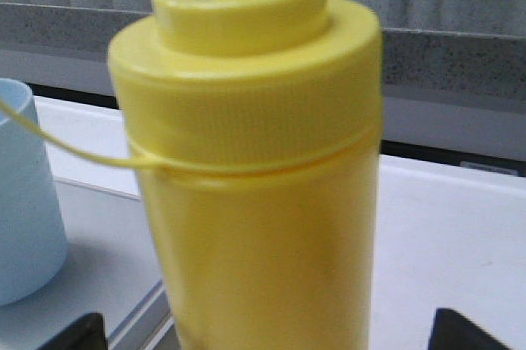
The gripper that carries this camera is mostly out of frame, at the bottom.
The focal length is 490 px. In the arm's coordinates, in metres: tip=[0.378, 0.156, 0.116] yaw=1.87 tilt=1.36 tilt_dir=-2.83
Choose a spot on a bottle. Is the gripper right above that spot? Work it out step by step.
Bottle: at (247, 85)
Going straight down, the gripper lands at: (280, 348)
Offset right in the picture: about -0.001 m
Offset up in the picture: about 0.004 m
Picture right, in the arm's axes = (cos(yaw), sin(yaw)) = (cos(1.87), sin(1.87)) = (-0.295, 0.956)
Picture up, in the arm's axes = (-sin(yaw), cos(yaw)) = (-0.956, -0.295)
Move = offset right * picture right + offset up * picture up = -0.001 * (-0.295, 0.956) + 0.004 * (-0.956, -0.295) = (-0.004, -0.002) m
New position = tip + move = (0.378, 0.156) + (-0.004, -0.002) = (0.374, 0.154) m
Length of the move = sqrt((-0.004)^2 + (-0.002)^2) = 0.004 m
Lined up (within 0.02 m)? 0.004 < 0.02, so yes
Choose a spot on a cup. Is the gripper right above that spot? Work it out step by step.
Cup: at (7, 229)
Going straight down, the gripper lands at: (280, 348)
Offset right in the picture: about -0.110 m
Offset up in the picture: about 0.084 m
Picture right, in the arm's axes = (cos(yaw), sin(yaw)) = (cos(1.87), sin(1.87)) = (-0.295, 0.956)
Picture up, in the arm's axes = (-sin(yaw), cos(yaw)) = (-0.956, -0.295)
Move = offset right * picture right + offset up * picture up = -0.110 * (-0.295, 0.956) + 0.084 * (-0.956, -0.295) = (-0.048, -0.130) m
New position = tip + move = (0.378, 0.156) + (-0.048, -0.130) = (0.330, 0.026) m
Length of the move = sqrt((-0.048)^2 + (-0.130)^2) = 0.139 m
Lined up (within 0.02 m)? 0.139 >= 0.02, so no
